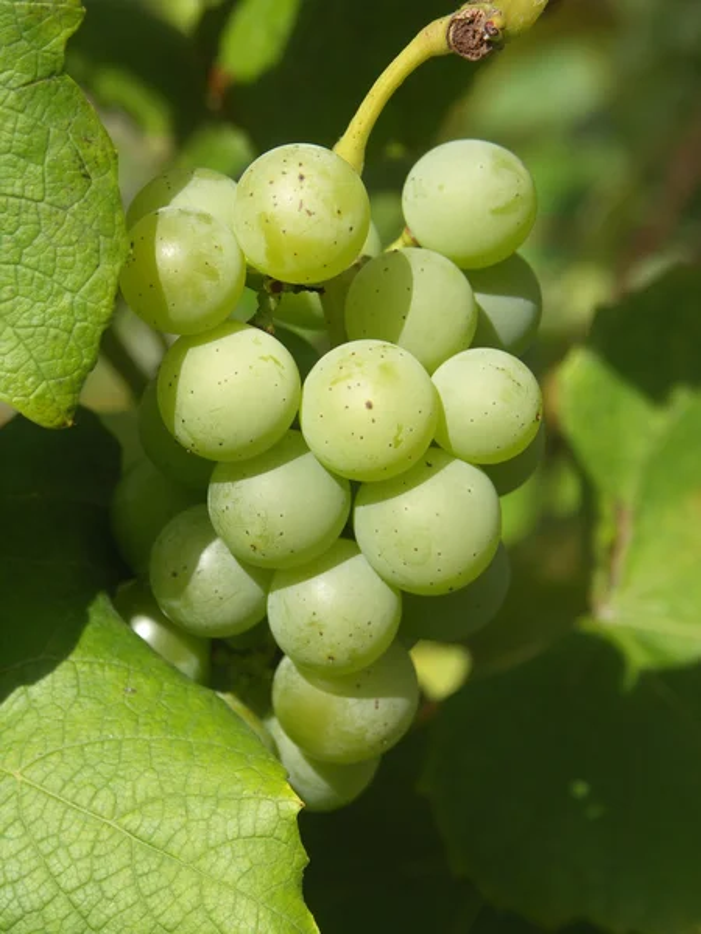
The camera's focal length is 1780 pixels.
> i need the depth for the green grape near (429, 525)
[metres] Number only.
0.219
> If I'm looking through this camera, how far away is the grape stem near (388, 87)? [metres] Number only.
0.225
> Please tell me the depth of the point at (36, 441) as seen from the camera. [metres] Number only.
0.246
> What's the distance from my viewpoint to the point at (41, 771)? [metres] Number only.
0.219
